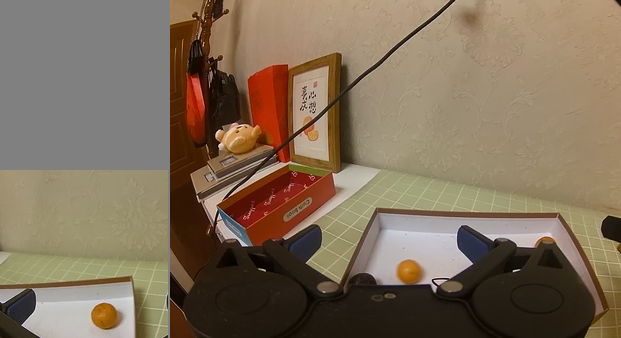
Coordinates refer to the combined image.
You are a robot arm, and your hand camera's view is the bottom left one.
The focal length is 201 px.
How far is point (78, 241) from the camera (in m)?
0.526
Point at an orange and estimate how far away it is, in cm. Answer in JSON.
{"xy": [104, 316], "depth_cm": 27.4}
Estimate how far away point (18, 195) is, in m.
0.547
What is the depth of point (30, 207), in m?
0.544
